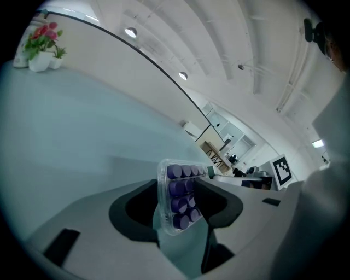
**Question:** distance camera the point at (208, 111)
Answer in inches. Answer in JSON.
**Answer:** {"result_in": 202.7}

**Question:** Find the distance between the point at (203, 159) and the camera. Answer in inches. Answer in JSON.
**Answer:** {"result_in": 18.2}

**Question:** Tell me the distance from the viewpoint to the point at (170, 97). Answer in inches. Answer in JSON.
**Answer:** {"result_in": 22.8}

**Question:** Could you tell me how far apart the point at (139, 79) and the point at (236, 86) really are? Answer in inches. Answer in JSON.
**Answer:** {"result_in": 177.4}

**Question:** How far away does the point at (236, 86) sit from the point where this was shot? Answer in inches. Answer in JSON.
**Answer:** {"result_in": 116.1}

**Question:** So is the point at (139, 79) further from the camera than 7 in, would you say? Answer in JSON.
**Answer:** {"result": true}

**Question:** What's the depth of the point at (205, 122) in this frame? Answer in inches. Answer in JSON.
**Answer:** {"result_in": 40.6}

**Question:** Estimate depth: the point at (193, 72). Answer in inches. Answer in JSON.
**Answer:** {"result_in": 174.1}

